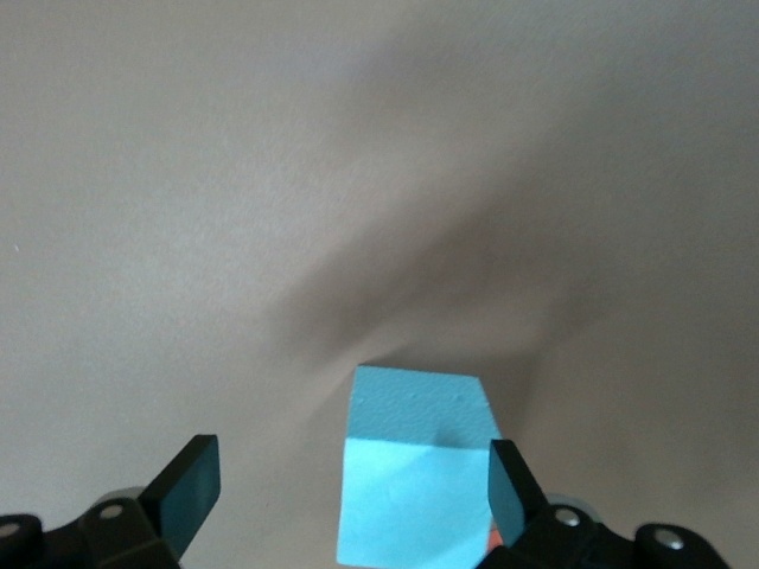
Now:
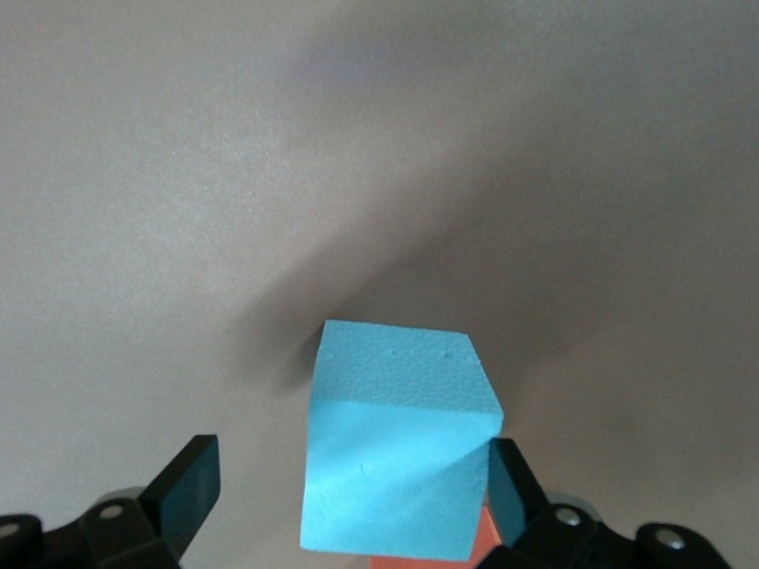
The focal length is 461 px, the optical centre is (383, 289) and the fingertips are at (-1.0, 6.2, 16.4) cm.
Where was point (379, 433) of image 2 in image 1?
[402, 466]
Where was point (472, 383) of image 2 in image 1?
[480, 424]
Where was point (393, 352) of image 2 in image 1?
[413, 396]
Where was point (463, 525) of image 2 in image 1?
[473, 545]
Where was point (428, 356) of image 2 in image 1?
[443, 399]
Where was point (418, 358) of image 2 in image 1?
[434, 401]
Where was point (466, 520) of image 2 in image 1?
[476, 541]
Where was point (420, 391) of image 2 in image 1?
[436, 431]
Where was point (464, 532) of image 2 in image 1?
[475, 551]
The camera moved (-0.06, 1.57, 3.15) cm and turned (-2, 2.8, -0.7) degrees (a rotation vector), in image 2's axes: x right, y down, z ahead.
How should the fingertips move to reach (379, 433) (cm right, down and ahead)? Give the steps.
Same point in image 1: (402, 466)
Lens distortion: small
Corrected for the turn = (402, 466) rotated by (2, -2.8, 0.7) degrees = (377, 448)
Shift in y = 448 - 433 = 15 px
Pixels from centre = 448 - 289 = 159 px
Depth = (focal length * move down - pixels from centre * move ahead) / shift = (461 * 1.57 - 159 * 3.15) / 15 = (723.77 - 500.85) / 15 = 222.92 / 15 = 14.9 cm
Right of the camera = (x - centre x) * depth / focal length = (379 - 383) * 14.9 / 461 = -0.1 cm
Down from the camera = (y - centre y) * depth / focal length = (433 - 289) * 14.9 / 461 = 4.7 cm
From the fingertips = (right, down, depth) - fingertips = (-0.1, 4.7, 14.9) - (-1.0, 6.2, 16.4) = (0.9, -1.5, -1.5) cm
Is that point where the fingertips would close? maybe
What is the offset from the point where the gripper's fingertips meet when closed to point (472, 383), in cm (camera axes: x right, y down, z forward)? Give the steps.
Same point in image 1: (480, 424)
Lens distortion: small
Corrected for the turn = (480, 424) rotated by (2, -2.8, 0.7) degrees = (454, 407)
Shift in y = 407 - 383 = 24 px
Pixels from centre = 407 - 289 = 118 px
Depth = (focal length * move down - pixels from centre * move ahead) / shift = (461 * 1.57 - 118 * 3.15) / 24 = (723.77 - 371.7) / 24 = 352.07 / 24 = 14.7 cm
Right of the camera = (x - centre x) * depth / focal length = (472 - 383) * 14.7 / 461 = 2.8 cm
Down from the camera = (y - centre y) * depth / focal length = (383 - 289) * 14.7 / 461 = 3.0 cm
From the fingertips = (right, down, depth) - fingertips = (2.8, 3.0, 14.7) - (-1.0, 6.2, 16.4) = (3.8, -3.2, -1.7) cm
Is that point where the fingertips would close? no
